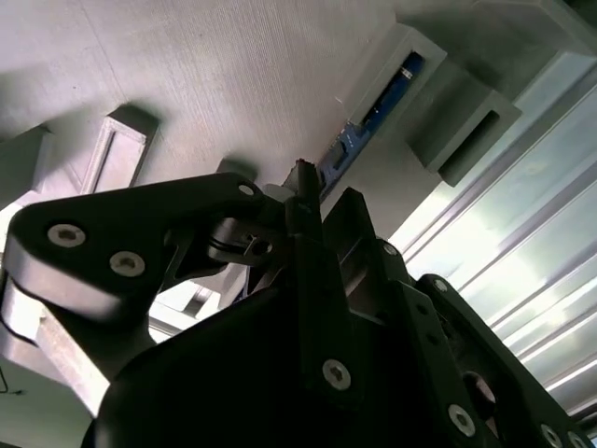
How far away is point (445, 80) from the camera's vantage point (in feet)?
0.474

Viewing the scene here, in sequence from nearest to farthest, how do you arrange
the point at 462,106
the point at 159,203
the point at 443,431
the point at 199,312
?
the point at 443,431, the point at 159,203, the point at 462,106, the point at 199,312

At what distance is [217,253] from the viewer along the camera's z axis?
0.369ft

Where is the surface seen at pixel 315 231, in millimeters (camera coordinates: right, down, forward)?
(6, 3, 114)

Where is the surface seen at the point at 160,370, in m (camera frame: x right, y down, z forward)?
(-0.022, 0.025, 0.060)

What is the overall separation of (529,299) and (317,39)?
186 mm

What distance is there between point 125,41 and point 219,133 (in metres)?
0.048

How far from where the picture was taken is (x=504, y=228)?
187mm

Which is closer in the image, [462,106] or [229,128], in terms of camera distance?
[462,106]

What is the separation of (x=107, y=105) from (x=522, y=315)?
24.8cm

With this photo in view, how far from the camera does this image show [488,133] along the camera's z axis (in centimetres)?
13.2

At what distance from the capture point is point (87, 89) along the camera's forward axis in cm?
14.9

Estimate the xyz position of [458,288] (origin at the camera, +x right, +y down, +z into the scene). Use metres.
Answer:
(0.092, 0.039, 0.210)

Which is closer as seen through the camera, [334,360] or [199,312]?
[334,360]

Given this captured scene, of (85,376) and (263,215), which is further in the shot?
(263,215)

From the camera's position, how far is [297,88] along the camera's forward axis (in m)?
0.147

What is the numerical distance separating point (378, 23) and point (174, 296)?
177 millimetres

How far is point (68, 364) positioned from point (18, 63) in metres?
0.134

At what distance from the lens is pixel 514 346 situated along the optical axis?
0.235 metres

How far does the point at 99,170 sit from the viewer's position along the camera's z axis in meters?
0.156

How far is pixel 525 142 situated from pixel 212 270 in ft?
0.480

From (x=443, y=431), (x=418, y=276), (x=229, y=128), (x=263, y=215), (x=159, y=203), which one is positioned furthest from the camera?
(x=418, y=276)

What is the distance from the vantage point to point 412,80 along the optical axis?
12.2cm
